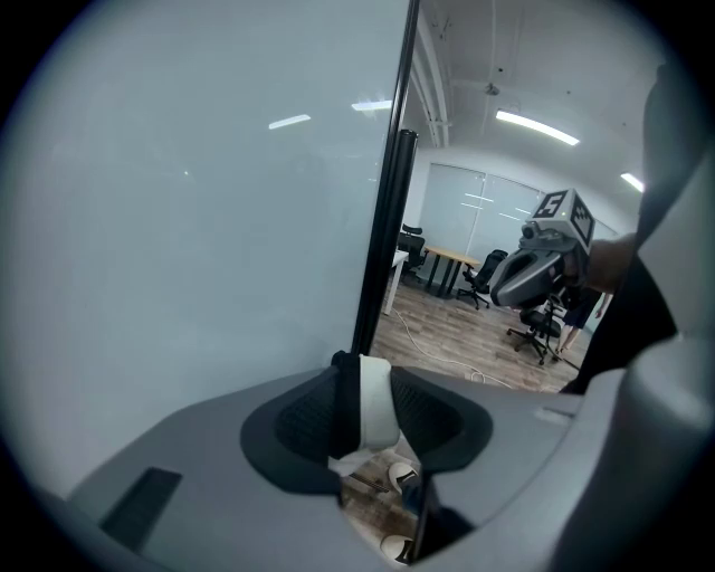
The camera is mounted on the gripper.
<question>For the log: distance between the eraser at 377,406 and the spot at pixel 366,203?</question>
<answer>Approximately 0.13 m.</answer>
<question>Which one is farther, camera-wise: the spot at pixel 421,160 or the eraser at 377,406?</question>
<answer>The spot at pixel 421,160.</answer>
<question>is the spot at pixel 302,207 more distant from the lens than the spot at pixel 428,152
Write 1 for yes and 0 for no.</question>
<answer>0</answer>
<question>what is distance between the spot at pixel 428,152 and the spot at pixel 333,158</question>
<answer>Approximately 3.98 m.</answer>
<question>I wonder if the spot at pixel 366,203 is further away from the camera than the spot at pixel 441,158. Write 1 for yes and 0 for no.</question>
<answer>0</answer>
